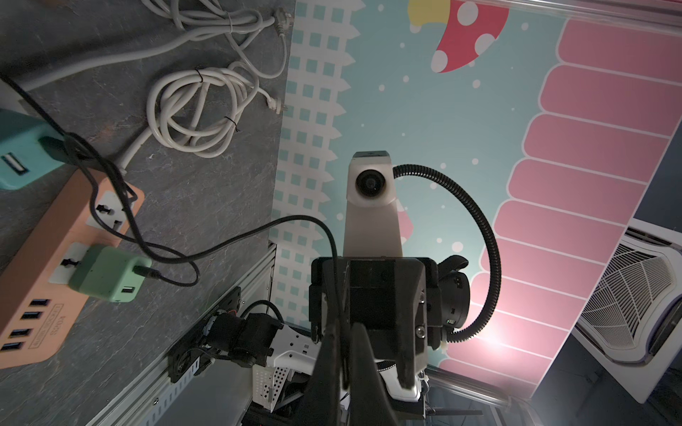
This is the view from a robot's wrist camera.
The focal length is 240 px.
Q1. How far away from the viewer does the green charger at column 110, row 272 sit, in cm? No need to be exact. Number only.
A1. 22

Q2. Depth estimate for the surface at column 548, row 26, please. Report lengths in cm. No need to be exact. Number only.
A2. 55

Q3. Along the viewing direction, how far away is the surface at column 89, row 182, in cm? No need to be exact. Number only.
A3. 22

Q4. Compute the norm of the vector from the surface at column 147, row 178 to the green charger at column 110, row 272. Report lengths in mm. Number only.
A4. 125

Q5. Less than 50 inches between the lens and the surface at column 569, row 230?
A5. Yes

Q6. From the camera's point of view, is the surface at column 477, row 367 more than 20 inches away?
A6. Yes

